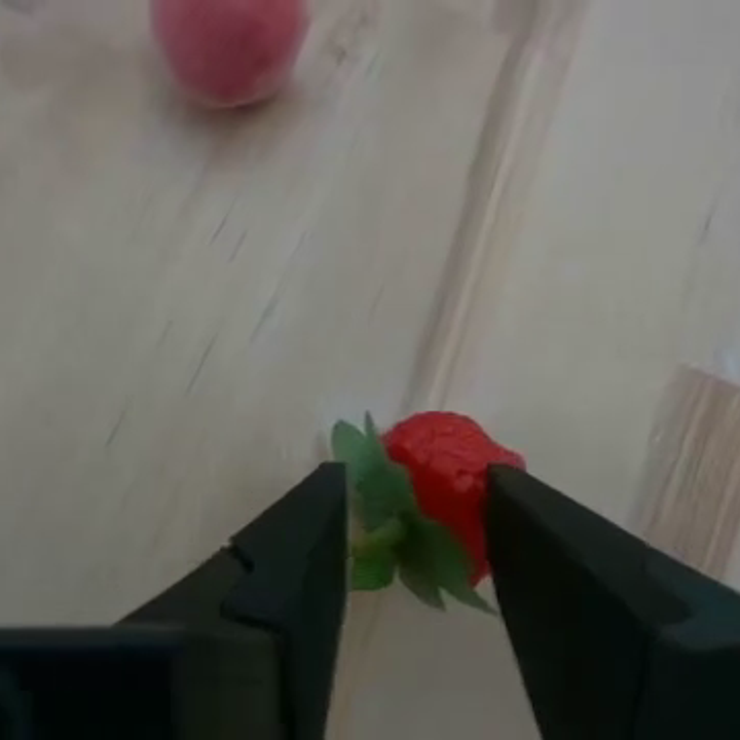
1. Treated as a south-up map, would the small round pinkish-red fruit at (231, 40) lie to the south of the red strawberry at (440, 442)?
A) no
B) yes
B
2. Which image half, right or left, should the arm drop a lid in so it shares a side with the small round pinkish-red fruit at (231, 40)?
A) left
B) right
A
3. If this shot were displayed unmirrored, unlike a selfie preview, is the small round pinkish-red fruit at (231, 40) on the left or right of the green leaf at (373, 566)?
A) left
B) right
A
